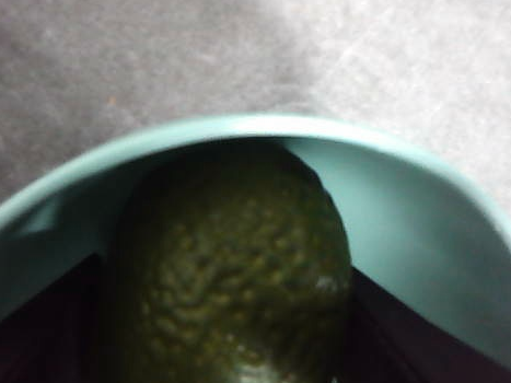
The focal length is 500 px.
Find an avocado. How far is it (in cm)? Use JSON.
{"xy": [227, 273], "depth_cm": 7.7}
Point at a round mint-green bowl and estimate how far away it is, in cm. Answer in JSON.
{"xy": [428, 234], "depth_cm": 14.0}
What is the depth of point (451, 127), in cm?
15.5
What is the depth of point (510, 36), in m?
0.154
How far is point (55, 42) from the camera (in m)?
0.124
